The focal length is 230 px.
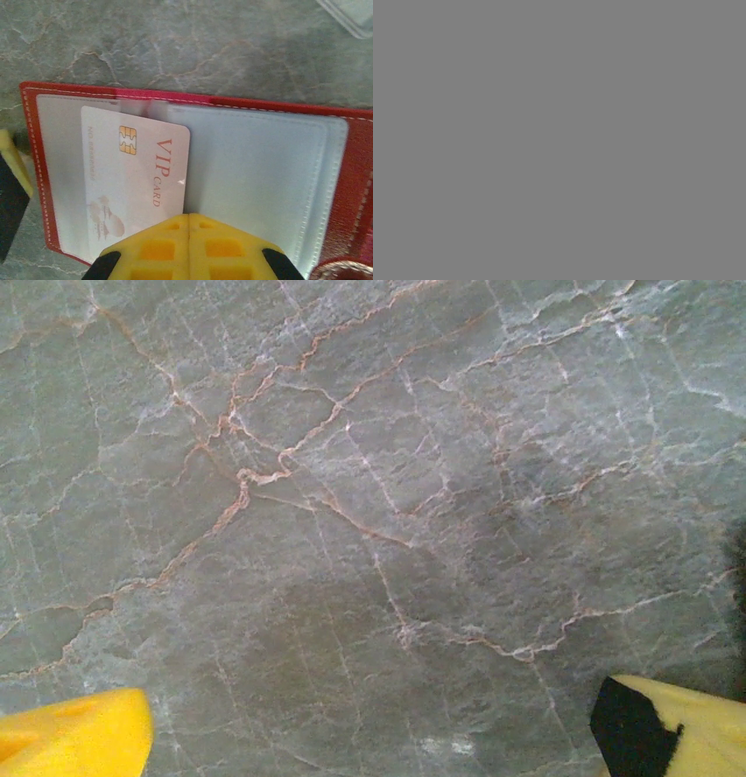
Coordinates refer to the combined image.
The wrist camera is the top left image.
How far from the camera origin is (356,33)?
0.221 ft

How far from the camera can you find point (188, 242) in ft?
0.22

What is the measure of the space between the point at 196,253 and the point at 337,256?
2.38 inches

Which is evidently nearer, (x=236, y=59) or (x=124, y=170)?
(x=236, y=59)

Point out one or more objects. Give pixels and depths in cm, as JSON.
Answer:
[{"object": "card holder", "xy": [349, 146], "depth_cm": 7.4}]

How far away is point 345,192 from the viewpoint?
0.258ft

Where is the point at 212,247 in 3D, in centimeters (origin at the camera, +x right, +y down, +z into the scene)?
(0.7, 3.5, 7.1)

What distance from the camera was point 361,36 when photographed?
6.7cm

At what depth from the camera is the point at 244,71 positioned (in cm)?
8.1

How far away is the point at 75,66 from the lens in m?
0.11

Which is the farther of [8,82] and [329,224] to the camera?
[8,82]

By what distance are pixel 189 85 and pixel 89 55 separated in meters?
0.05

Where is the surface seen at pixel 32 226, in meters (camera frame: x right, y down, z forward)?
(-0.110, 0.062, 0.158)

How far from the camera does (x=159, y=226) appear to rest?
0.08m

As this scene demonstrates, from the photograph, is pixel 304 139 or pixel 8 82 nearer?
pixel 304 139

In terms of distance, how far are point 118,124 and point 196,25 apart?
5.4cm

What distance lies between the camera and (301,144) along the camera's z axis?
0.08 meters

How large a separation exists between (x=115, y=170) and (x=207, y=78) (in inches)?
2.50
